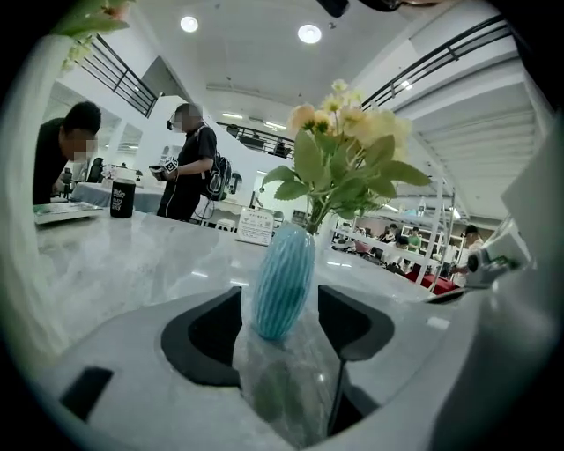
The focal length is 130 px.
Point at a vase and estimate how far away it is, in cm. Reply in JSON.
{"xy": [285, 281], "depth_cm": 10.5}
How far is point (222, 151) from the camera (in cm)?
307.3
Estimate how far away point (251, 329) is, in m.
0.123
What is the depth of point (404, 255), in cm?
112.2
